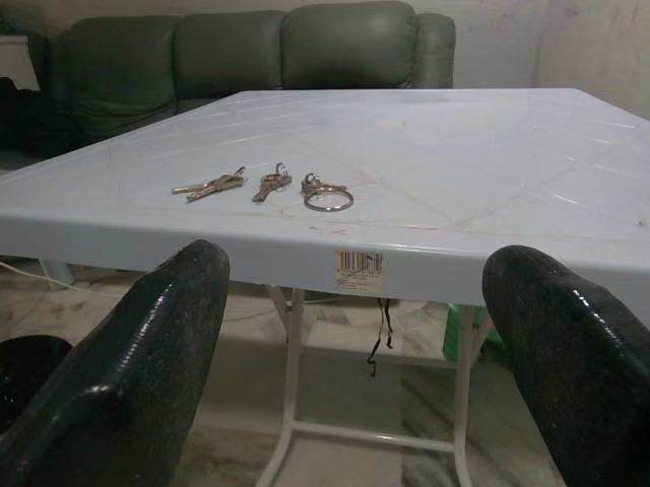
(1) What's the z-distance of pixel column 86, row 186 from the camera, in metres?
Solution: Roughly 0.372 m.
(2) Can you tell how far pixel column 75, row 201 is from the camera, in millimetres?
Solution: Roughly 338 mm.
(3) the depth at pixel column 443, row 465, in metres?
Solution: Roughly 0.827 m.
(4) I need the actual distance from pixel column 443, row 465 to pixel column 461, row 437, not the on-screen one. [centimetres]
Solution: Roughly 14.7 cm.
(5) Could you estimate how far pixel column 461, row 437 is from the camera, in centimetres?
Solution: Roughly 72.3 cm.
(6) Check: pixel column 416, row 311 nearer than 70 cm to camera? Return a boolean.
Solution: False
